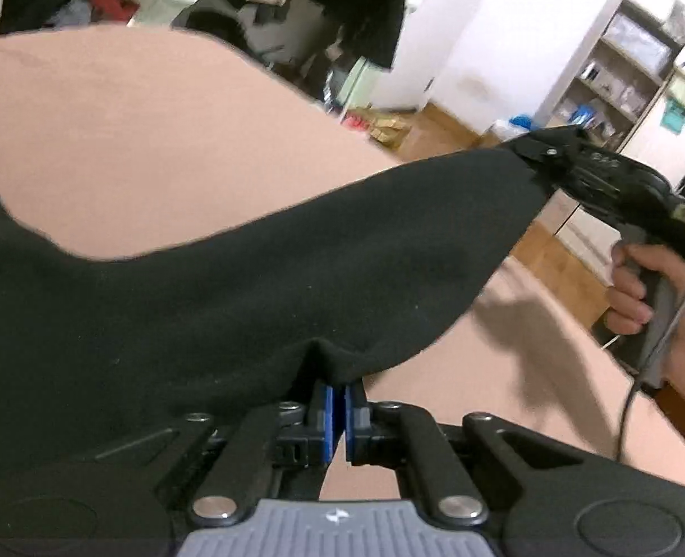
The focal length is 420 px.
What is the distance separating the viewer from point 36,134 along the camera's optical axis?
23.8 centimetres

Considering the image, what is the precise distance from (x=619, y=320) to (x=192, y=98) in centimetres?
42.2

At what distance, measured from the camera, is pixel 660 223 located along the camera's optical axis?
0.670 feet

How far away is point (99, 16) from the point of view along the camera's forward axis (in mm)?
649

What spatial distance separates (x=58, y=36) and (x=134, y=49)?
0.112 meters

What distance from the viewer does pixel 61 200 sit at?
210mm

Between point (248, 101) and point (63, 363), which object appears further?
point (248, 101)

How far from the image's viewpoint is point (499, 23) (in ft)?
8.565

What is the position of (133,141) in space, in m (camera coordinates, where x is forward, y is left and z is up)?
(0.282, 0.161, 0.108)

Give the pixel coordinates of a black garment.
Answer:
(115, 300)

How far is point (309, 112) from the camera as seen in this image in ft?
1.536

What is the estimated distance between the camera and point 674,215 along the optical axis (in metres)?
0.194

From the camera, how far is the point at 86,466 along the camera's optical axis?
0.063 metres

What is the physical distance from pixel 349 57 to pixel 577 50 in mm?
2080

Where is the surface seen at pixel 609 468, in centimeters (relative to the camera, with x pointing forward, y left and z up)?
(6.2, -5.2, -3.6)

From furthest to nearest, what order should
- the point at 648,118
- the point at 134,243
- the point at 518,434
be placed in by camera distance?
the point at 648,118 > the point at 134,243 > the point at 518,434

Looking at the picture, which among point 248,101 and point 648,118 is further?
point 648,118

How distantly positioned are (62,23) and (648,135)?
124.03 inches
